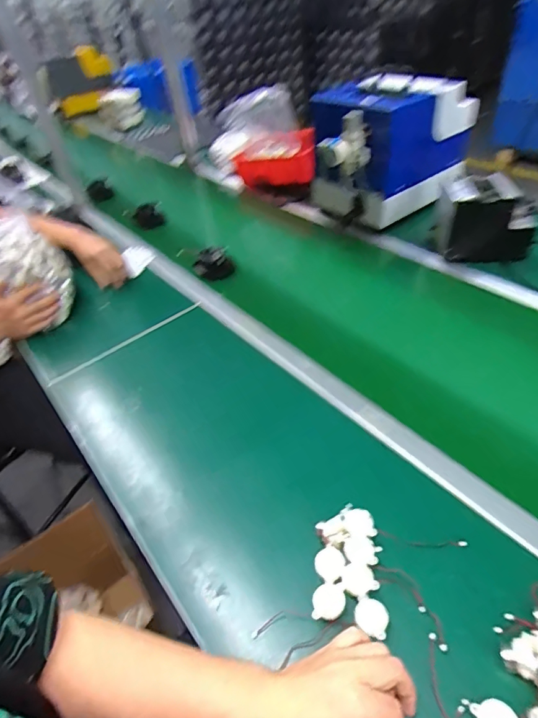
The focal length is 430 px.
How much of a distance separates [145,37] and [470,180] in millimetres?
2107

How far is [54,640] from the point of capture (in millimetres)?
377

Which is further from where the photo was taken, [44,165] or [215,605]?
[44,165]

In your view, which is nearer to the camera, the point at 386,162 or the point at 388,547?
the point at 388,547

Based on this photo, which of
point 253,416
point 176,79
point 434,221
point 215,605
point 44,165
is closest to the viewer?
point 215,605

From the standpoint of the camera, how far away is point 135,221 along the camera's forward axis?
47.14 inches

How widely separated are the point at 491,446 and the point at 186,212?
111.4cm

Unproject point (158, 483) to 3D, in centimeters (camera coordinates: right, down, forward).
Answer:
(-15.8, 17.8, 61.1)

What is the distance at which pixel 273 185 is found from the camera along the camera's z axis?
129.9cm

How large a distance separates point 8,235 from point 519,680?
1006mm

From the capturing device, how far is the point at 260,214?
4.341 ft

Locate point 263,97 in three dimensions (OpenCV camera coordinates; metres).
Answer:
(-0.013, -0.660, 1.082)

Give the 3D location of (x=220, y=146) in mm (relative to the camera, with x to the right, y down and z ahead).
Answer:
(-158, -699, 1411)

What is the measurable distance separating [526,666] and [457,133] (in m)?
1.044

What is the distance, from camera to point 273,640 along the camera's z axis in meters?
0.464

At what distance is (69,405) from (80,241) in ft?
1.265

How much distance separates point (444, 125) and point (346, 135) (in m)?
0.259

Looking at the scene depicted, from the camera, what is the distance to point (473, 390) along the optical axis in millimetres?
939

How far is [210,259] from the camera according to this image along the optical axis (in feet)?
3.373

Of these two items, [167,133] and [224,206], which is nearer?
[224,206]

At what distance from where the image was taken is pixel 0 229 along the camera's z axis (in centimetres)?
80.5

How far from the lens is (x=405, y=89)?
95.2 cm

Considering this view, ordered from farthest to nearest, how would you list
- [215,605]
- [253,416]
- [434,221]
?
[434,221]
[253,416]
[215,605]
